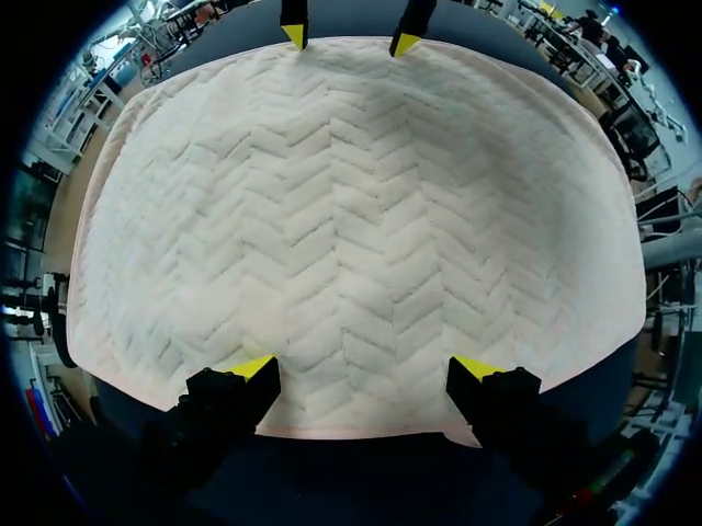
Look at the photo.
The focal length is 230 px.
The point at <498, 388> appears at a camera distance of 61 mm.
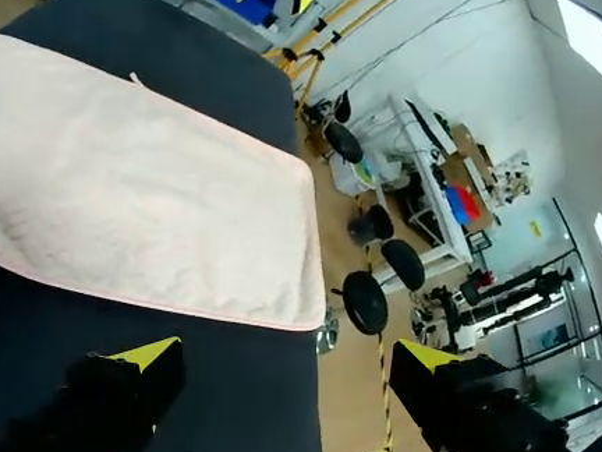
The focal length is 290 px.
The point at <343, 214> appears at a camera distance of 1951 mm.
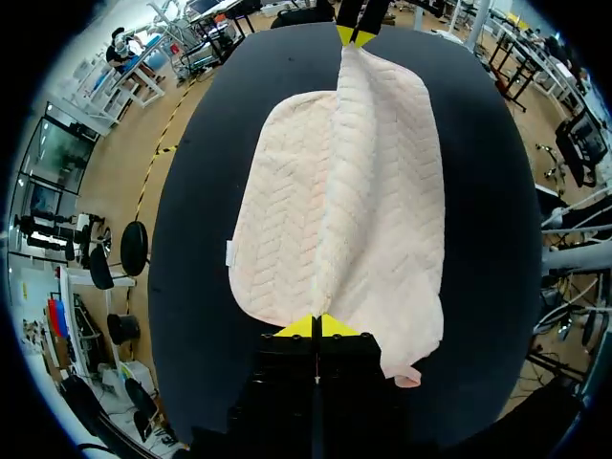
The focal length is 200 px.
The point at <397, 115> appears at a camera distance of 186 mm.
